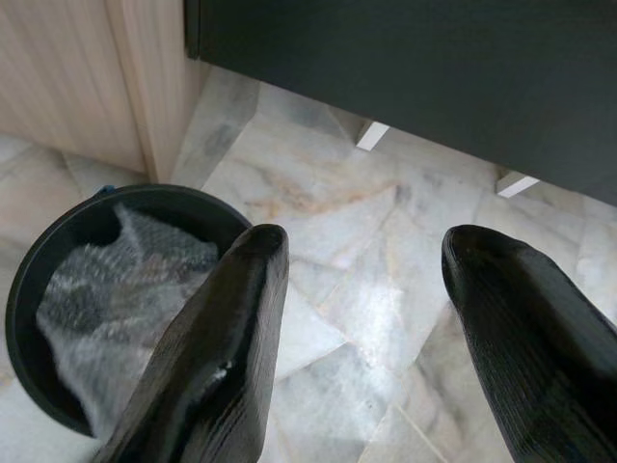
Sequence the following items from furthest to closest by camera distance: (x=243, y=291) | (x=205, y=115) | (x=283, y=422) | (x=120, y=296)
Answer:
(x=205, y=115) → (x=283, y=422) → (x=120, y=296) → (x=243, y=291)

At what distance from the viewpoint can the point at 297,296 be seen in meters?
0.790

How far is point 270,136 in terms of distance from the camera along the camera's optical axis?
2.848 ft

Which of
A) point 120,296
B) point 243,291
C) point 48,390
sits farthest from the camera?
point 120,296

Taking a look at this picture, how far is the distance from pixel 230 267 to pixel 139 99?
52.1cm

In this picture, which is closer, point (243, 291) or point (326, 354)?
point (243, 291)

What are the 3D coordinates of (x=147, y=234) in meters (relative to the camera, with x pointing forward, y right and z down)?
(0.546, -0.217, 0.011)

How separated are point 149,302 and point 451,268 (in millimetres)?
472

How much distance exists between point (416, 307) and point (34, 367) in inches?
27.23

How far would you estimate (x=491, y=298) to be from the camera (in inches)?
2.93

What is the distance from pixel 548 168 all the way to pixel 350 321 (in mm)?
529

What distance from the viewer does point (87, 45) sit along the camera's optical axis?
43.6 cm

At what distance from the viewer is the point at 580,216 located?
3.449ft

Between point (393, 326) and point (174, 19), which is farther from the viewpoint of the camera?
point (393, 326)

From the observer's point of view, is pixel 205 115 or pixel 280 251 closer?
pixel 280 251

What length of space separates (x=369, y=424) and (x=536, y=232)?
639mm

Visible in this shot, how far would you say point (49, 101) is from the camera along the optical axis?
0.574m

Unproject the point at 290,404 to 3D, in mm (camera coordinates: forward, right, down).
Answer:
(727, -24, 330)

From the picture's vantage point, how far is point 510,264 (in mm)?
72

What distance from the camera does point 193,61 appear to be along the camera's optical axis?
0.733 m

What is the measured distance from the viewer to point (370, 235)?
868 millimetres

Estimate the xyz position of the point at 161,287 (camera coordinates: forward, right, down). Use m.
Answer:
(0.519, -0.188, 0.081)

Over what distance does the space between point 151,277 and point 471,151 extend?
0.664 metres
